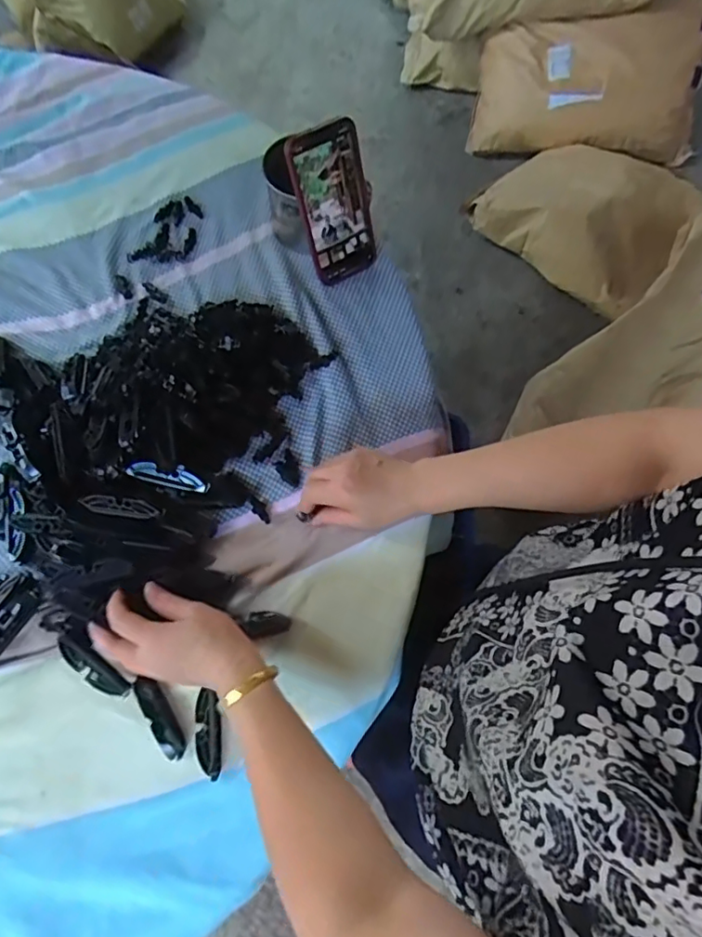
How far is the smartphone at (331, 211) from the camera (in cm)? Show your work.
Opposite edges: (317, 126), (354, 275)
Actual size across the view ≈ 16.4 cm
Size in pixels = sqrt((354 - 317)^2 + (275 - 126)^2) = 154 px
Focal length ≈ 550 px
Distance = focal length * actual size / size in pixels = 550 * 16.4 / 154 = 58.6 cm
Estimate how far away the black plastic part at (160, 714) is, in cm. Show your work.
Opposite edges: (139, 678), (180, 760)
Actual size across the view ≈ 8.0 cm
Size in pixels = sqrt((180 - 139)^2 + (760 - 678)^2) = 92 px
Distance = focal length * actual size / size in pixels = 550 * 8.0 / 92 = 47.8 cm
